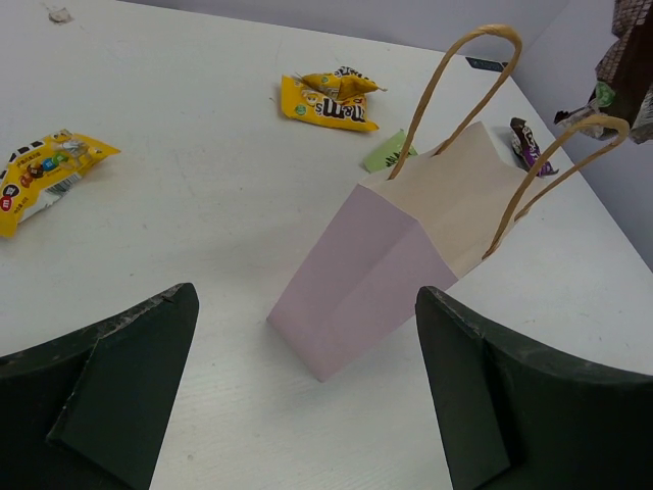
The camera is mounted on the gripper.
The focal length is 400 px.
Along the gripper's pointing direction, the yellow snack packet at <42, 170> lies ahead of the fingertips by 19 cm.
The remaining forward travel before the fingers are even with the bag at <413, 227> is 7 cm.
The lime-green packet at <384, 157> sits 44 cm from the gripper's fingertips.
Taken left-right from the claw, the bag at <413, 227> is located 6 cm right.
For the fingers to line up with the yellow snack packet at <42, 170>, the hand should shift 24 cm left.
